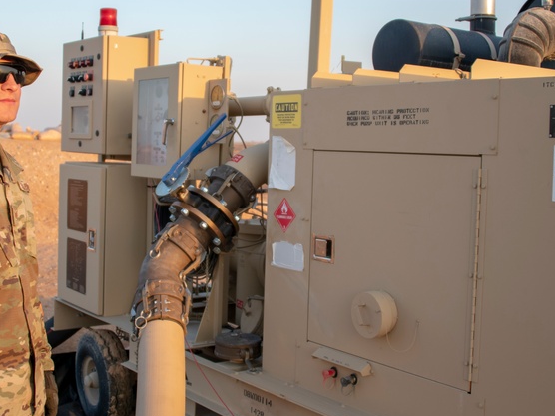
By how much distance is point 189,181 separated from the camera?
16.8 feet

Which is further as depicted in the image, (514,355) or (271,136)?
(271,136)

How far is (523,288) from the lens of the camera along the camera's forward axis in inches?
124

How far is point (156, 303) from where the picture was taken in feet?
13.6

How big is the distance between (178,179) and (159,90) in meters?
0.94

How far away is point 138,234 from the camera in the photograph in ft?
19.4

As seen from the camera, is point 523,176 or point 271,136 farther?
point 271,136

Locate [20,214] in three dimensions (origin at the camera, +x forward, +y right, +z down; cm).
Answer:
(303, -102, 3)

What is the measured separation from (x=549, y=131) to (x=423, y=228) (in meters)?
0.71

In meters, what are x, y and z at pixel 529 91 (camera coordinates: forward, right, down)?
(3.12, 1.00, -0.47)

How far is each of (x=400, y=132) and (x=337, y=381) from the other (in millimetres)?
1279

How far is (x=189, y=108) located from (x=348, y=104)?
1.62 meters

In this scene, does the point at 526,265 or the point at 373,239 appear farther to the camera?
the point at 373,239

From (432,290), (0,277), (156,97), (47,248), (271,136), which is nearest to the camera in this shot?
(0,277)

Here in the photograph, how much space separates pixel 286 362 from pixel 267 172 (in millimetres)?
1155

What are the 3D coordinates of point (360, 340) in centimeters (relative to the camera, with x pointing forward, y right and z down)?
(380, 40, 64)

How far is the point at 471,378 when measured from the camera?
334 cm

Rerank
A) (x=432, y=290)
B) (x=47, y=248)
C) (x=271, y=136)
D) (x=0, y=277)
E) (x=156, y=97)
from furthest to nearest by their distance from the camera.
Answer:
1. (x=47, y=248)
2. (x=156, y=97)
3. (x=271, y=136)
4. (x=432, y=290)
5. (x=0, y=277)

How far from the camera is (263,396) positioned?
14.2ft

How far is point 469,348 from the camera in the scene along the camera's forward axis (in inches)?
131

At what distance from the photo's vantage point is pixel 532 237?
3.13 metres

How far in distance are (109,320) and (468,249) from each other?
129 inches

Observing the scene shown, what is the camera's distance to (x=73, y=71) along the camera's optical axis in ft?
20.5
